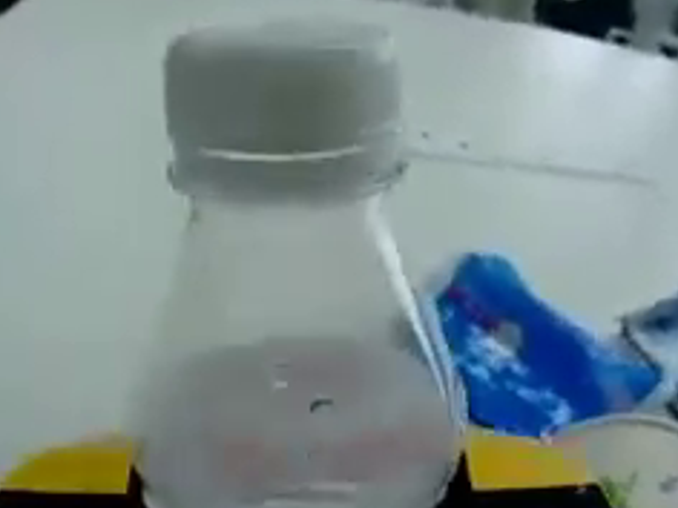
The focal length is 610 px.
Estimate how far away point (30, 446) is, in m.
0.222
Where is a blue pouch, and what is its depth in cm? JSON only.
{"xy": [541, 374], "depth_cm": 27.5}
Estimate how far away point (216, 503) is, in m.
0.076
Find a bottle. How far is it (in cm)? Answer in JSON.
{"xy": [297, 417], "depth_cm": 7.6}
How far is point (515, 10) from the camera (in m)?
2.927
